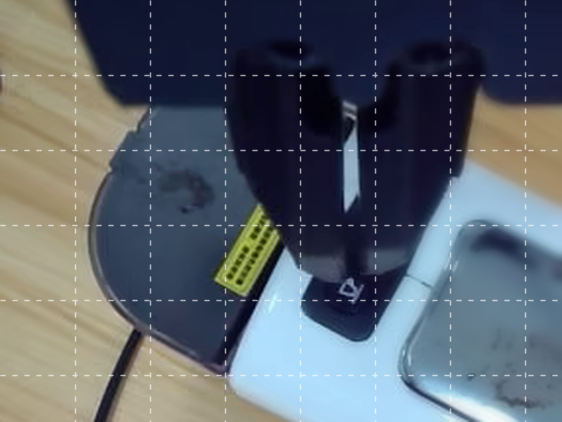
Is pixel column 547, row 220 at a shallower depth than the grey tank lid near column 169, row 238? yes
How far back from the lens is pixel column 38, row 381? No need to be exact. 36 cm
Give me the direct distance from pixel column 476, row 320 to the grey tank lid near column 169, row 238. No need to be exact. 11 cm
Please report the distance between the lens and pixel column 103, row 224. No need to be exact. 21 cm
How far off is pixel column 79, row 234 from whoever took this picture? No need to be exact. 38 cm
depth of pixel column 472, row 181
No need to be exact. 16 cm
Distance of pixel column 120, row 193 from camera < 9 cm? no
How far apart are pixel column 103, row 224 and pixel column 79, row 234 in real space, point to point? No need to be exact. 18 cm
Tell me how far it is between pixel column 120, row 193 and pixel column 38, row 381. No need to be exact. 21 cm
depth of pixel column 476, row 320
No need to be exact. 14 cm
